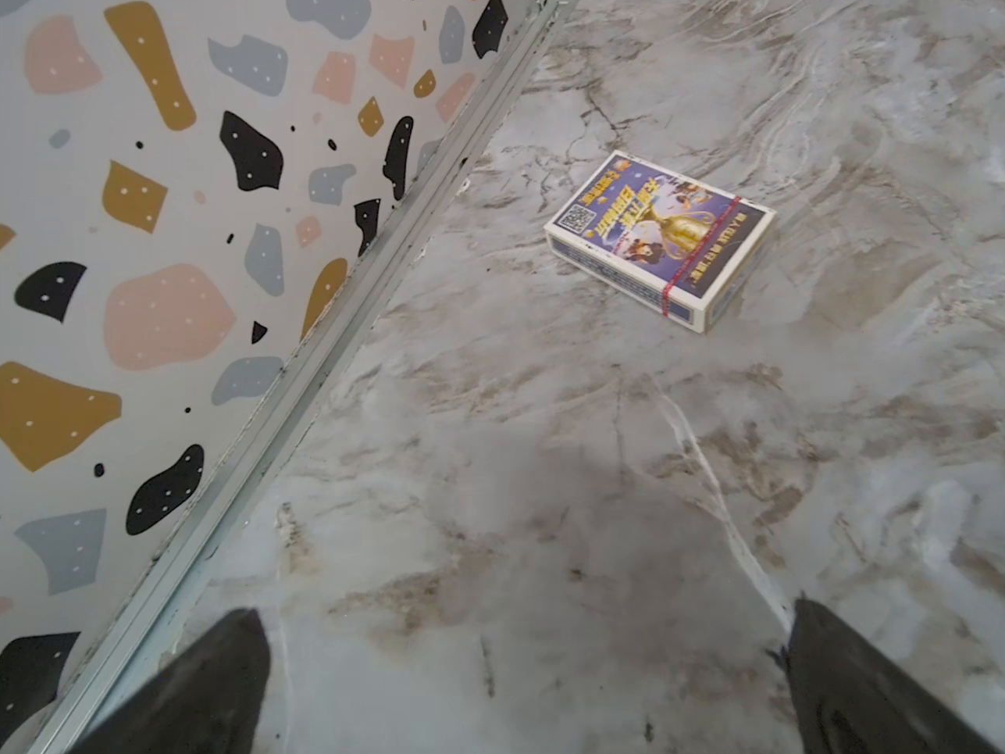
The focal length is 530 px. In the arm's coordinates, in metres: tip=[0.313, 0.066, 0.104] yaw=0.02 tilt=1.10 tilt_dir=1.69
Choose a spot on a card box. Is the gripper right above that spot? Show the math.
Card box: at (660, 240)
Where the gripper would land: (582, 677)
Gap right in the picture ≈ 0.047 m
Gap up in the picture ≈ 0.155 m
Picture right, in the arm's axes = (cos(yaw), sin(yaw)) = (cos(0.02), sin(0.02)) = (1.000, 0.020)
Picture up, in the arm's axes = (-sin(yaw), cos(yaw)) = (-0.020, 1.000)
Move = gap right * picture right + gap up * picture up = 0.047 * (1.000, 0.020) + 0.155 * (-0.020, 1.000) = (0.044, 0.156) m
Goal = tip + move = (0.313, 0.066) + (0.044, 0.156) = (0.357, 0.222) m
Length of the move = sqrt(0.044^2 + 0.156^2) = 0.162 m
Lined up (within 0.02 m)? 0.162 >= 0.02, so no
